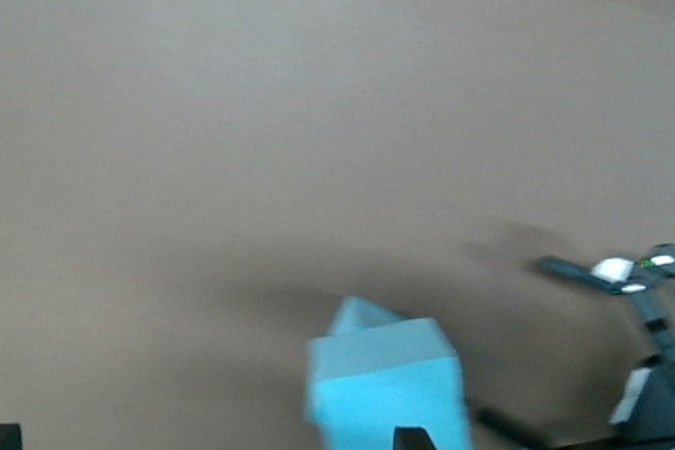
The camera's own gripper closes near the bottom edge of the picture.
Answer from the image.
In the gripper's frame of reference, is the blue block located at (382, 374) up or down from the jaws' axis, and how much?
down by 2.1cm
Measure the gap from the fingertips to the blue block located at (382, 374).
12.6cm
